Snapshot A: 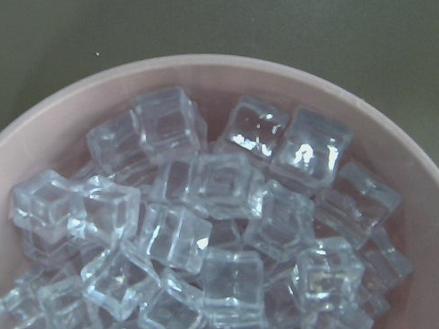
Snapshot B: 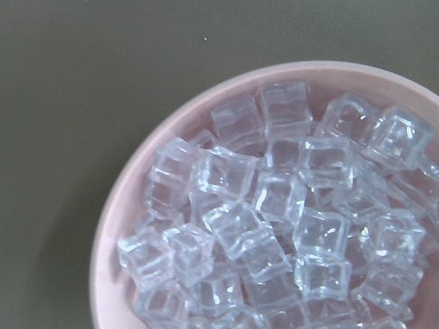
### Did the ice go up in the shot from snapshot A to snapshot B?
no

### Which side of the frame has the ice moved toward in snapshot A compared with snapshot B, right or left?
right

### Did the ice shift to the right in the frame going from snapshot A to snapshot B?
no

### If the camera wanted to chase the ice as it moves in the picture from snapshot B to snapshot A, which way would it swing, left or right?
right

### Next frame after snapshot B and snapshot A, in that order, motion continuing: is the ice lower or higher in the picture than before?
higher

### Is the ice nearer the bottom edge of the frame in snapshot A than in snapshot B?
no

